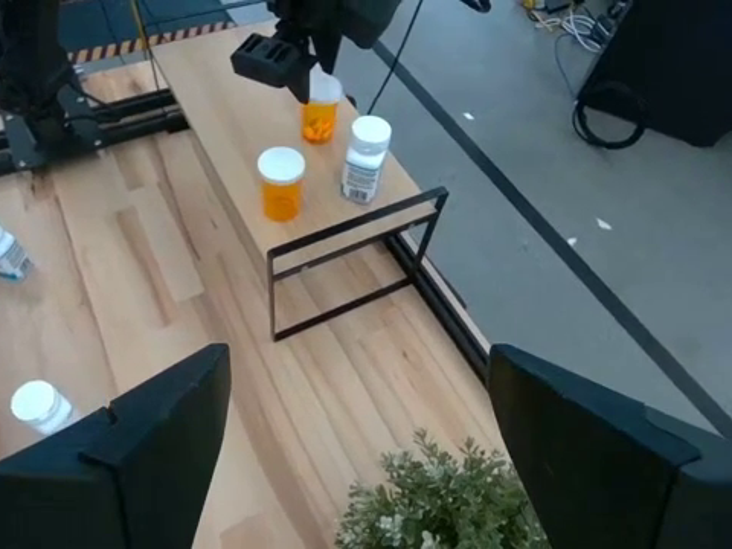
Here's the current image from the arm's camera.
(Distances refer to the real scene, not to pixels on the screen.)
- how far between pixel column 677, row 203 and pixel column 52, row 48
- The distance from pixel column 677, row 203 to pixel column 52, row 48 is 224.6 cm.
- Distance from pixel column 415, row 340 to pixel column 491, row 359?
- The distance of pixel column 491, row 359 from pixel column 415, row 340 is about 52.5 cm.
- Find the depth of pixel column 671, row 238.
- The scene depth at pixel column 671, row 238 is 200.0 cm.
